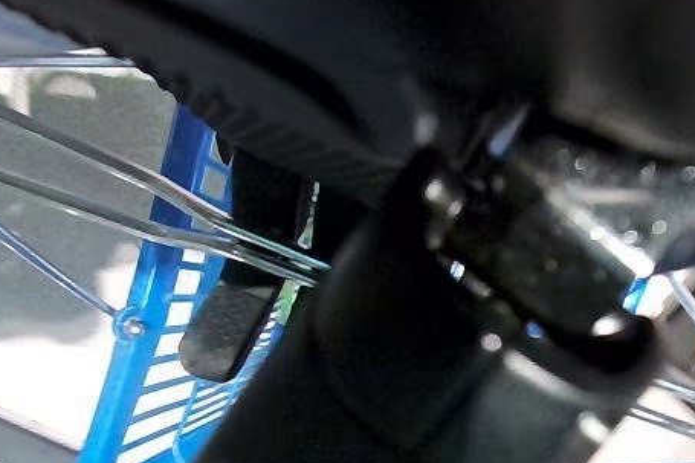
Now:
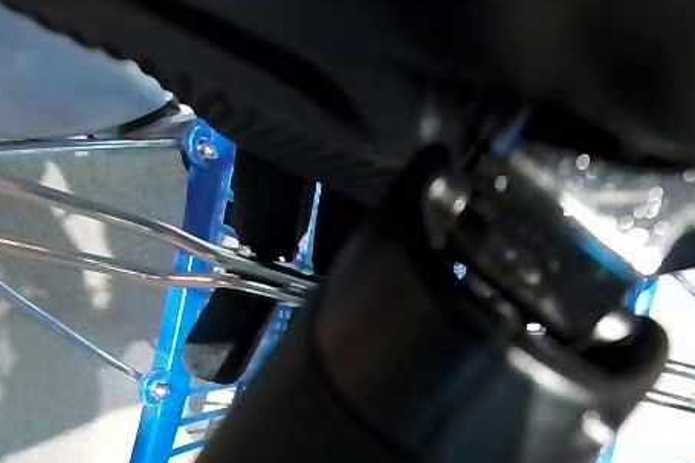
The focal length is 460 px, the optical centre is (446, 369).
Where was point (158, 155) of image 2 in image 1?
hidden
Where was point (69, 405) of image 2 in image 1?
[2, 271]
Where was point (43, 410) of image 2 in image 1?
out of view
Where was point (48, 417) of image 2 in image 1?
out of view
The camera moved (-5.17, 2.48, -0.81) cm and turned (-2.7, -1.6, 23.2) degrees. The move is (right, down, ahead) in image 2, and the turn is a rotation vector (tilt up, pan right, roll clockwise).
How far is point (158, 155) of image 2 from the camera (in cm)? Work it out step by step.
In image 1: hidden, so can't triangulate
Depth ≈ 46.2 cm
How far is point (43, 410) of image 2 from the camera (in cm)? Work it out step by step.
In image 1: out of view, so can't triangulate
Depth ≈ 49.6 cm
